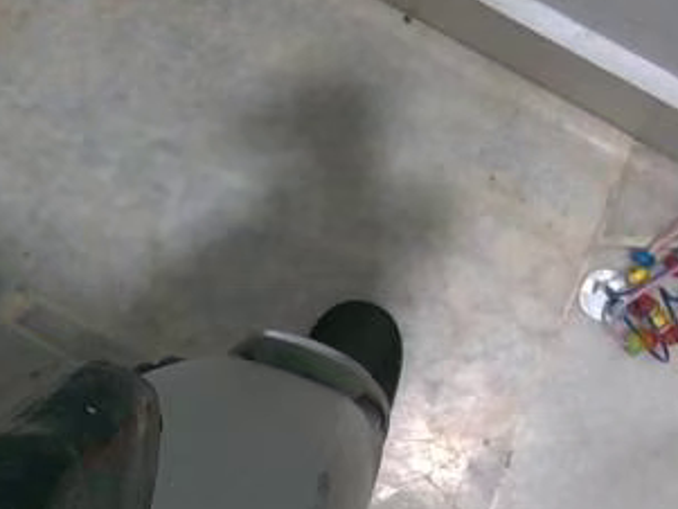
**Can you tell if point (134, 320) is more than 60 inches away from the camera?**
no

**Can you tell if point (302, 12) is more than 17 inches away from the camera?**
yes

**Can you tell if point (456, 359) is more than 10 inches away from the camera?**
yes

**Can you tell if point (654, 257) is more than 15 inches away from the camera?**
yes

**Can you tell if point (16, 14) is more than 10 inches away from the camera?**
yes

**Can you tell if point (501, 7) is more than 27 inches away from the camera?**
no

